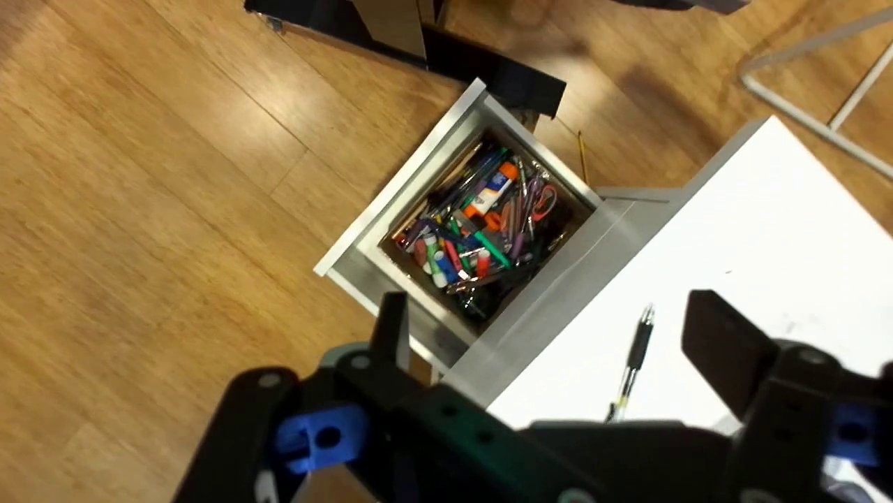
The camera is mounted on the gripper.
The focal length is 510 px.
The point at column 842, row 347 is 0.00 meters above the tabletop.
